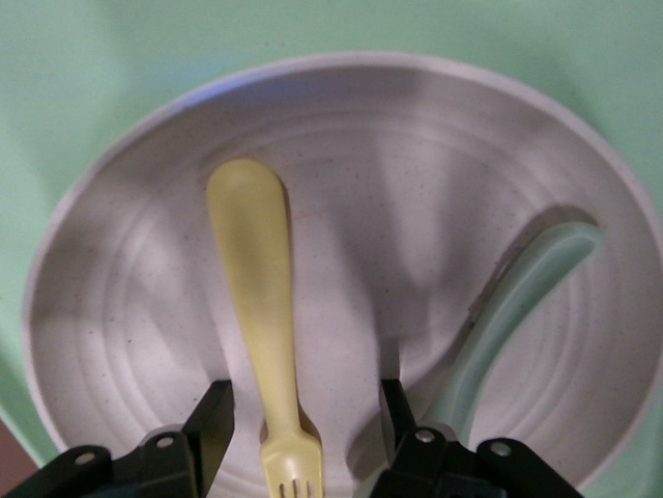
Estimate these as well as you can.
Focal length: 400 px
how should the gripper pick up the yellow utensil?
close the jaws gently across the sides of its handle and lift it straight up.
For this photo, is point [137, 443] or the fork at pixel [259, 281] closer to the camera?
The fork at pixel [259, 281].
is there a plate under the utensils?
yes, there is
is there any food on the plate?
no, no food
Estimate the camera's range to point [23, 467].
Approximately 178 millimetres.
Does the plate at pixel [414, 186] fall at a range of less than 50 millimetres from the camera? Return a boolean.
False
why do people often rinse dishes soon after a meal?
food is easier to wash off before it dries and sticks.
